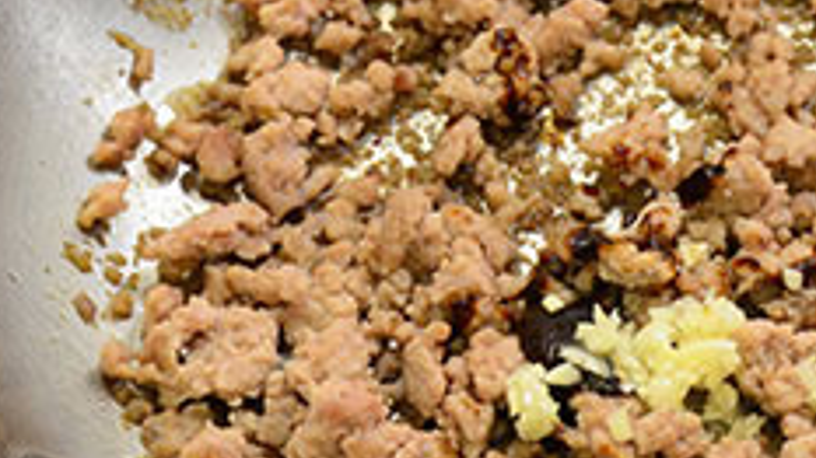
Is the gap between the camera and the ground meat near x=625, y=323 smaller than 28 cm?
No.
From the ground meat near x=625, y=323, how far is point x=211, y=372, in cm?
Roughly 6.4 cm in a straight line.
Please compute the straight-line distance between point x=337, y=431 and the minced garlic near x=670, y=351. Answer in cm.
It comes to 5.2 cm.
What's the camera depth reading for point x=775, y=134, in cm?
It's 47.9 cm away.
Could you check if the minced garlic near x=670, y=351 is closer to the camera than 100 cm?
Yes.
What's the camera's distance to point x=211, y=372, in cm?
Close to 45.5 cm.
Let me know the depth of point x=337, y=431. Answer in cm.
Somewhere near 44.5 cm.
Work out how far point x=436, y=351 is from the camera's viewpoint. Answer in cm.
About 45.9 cm from the camera.
